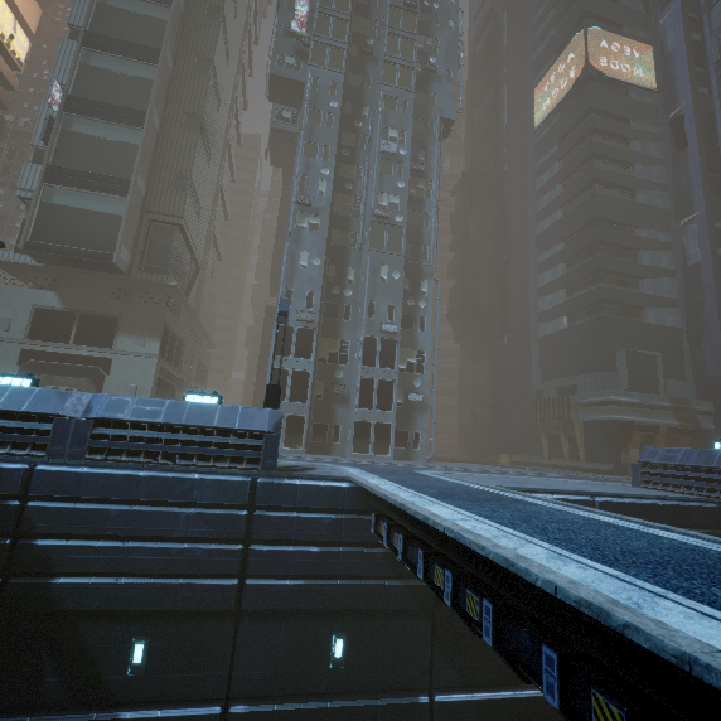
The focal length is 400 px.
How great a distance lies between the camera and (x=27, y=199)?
3108cm

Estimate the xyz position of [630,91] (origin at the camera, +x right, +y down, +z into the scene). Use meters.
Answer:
(27.85, -27.76, 40.63)

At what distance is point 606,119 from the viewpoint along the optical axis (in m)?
40.0

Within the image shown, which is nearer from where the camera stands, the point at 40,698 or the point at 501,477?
the point at 40,698

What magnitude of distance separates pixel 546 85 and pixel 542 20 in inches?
393

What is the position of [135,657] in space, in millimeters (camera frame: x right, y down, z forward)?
(-6023, 7931, 11059)

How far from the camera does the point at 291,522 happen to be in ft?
40.6

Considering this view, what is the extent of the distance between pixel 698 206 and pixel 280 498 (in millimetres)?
45251

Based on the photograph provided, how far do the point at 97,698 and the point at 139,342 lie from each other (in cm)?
2428

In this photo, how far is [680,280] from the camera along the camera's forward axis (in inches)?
1463

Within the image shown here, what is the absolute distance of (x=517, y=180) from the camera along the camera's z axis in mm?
46957

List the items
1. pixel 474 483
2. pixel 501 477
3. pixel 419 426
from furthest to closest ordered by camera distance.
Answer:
pixel 419 426 > pixel 501 477 > pixel 474 483

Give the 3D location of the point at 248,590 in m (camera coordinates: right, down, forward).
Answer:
(-3.21, 6.60, 11.81)

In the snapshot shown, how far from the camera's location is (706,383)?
34402 millimetres

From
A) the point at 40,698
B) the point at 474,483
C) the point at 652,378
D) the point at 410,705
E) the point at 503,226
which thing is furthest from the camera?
the point at 503,226

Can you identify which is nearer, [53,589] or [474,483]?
[53,589]

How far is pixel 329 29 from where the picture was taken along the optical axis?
108 ft

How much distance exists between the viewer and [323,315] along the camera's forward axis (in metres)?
30.0

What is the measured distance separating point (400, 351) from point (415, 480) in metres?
17.8

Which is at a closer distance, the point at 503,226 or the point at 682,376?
the point at 682,376

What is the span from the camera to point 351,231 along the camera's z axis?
3163 centimetres

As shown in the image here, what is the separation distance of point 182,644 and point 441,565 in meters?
8.46

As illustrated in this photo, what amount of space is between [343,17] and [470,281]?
27.6 meters
